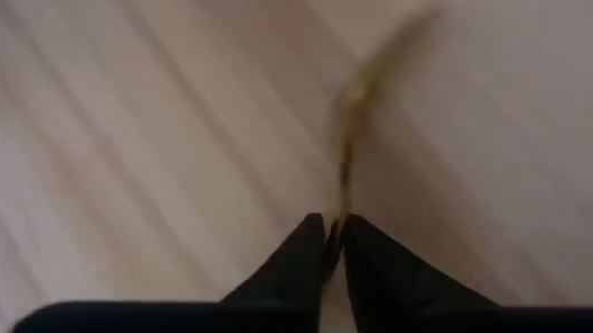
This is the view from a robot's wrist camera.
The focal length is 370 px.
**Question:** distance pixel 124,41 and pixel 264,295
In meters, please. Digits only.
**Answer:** 0.115

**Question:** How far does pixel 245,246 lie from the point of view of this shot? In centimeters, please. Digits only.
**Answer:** 11.7

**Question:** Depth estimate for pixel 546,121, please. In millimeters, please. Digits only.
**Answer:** 98

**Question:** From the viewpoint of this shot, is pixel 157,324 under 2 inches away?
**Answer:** yes

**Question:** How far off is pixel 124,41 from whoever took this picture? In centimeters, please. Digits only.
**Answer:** 13.4

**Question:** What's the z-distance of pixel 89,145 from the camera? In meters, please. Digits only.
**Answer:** 0.135

